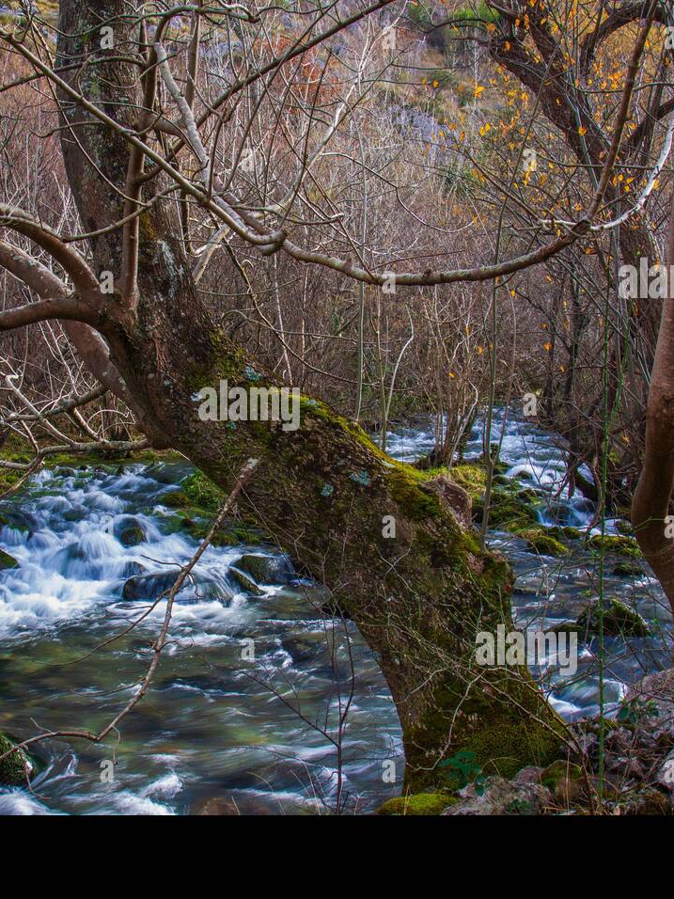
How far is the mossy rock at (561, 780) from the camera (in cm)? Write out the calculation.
Edges: (540, 781), (588, 782)
Real size: about 20.6 cm
Apparent size = sqrt((588 - 540)^2 + (782 - 781)^2) = 48 px
Focal length: about 940 px
Distance = focal length * real size / apparent size = 940 * 20.6 / 48 = 403.4 cm
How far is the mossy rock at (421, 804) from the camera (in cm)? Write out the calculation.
Edges: (381, 804), (455, 803)
Real size: about 32.6 cm
Apparent size = sqrt((455 - 381)^2 + (804 - 803)^2) = 74 px
Distance = focal length * real size / apparent size = 940 * 32.6 / 74 = 414.1 cm
